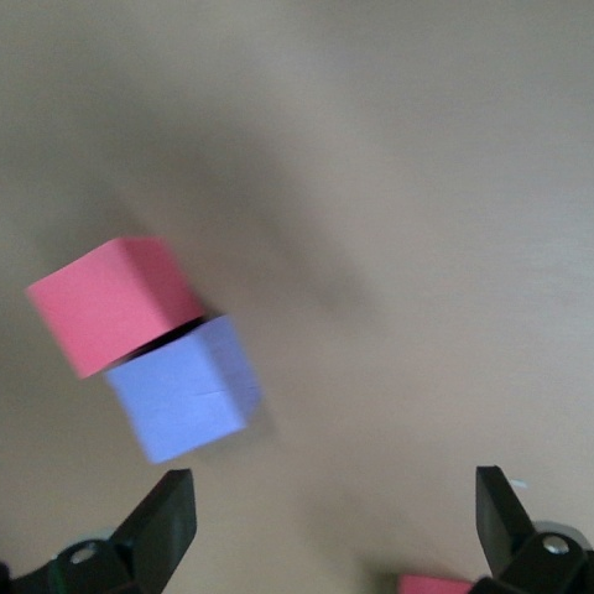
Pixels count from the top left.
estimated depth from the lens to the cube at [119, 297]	26.9 cm
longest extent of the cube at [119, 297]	8.3 cm
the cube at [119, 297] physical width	5.9 cm
